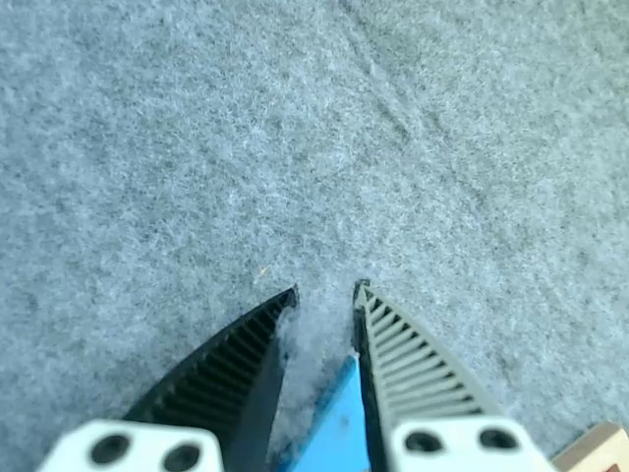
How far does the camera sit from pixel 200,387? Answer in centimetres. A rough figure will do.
Its depth is about 9 centimetres.
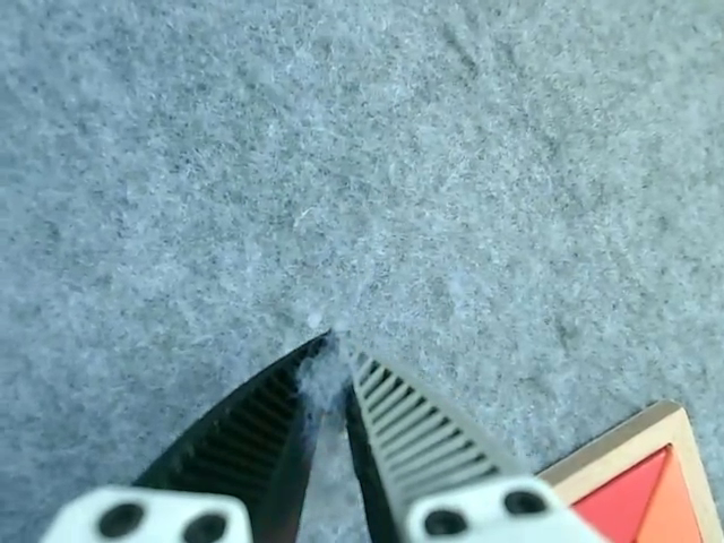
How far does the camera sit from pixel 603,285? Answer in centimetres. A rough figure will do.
Its depth is about 17 centimetres.
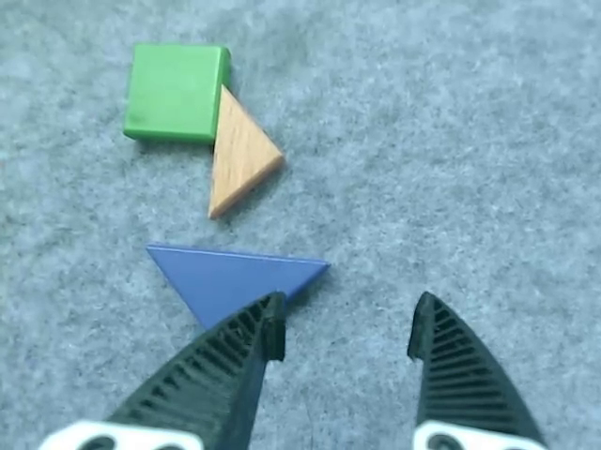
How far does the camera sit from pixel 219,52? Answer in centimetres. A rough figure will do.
Its depth is about 15 centimetres.
